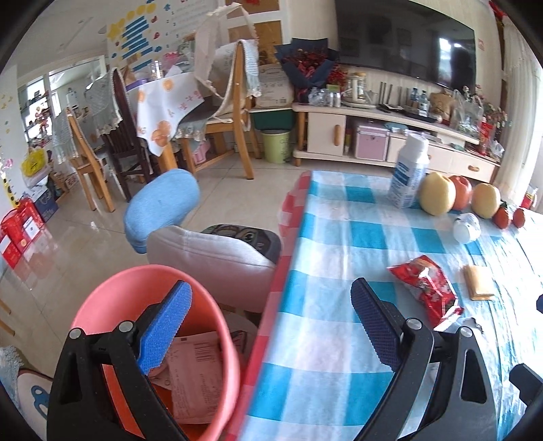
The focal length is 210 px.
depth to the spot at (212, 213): 1130 mm
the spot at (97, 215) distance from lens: 1250 mm
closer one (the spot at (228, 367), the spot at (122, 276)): the spot at (228, 367)
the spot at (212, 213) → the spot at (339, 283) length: 998 mm
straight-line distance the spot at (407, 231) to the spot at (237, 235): 431 mm
